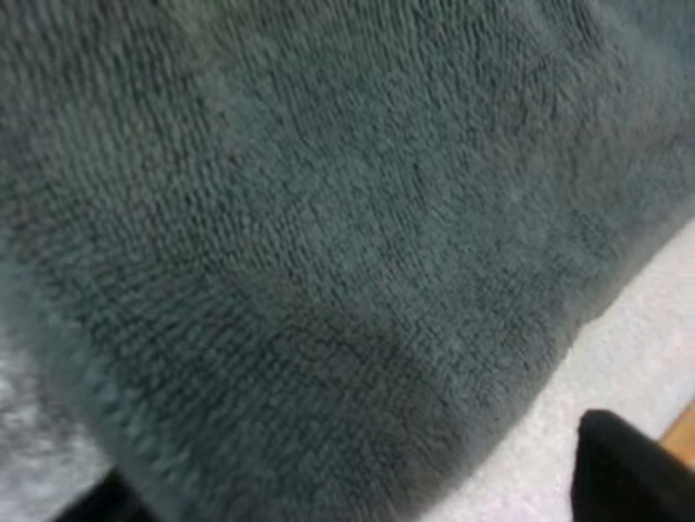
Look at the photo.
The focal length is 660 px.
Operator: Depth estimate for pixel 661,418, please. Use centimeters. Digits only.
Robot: 33
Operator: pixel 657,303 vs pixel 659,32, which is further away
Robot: pixel 657,303
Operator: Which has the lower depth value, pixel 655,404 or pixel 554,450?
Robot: pixel 554,450
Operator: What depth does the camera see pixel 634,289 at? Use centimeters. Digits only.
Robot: 27
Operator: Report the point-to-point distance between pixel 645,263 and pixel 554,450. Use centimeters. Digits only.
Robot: 8
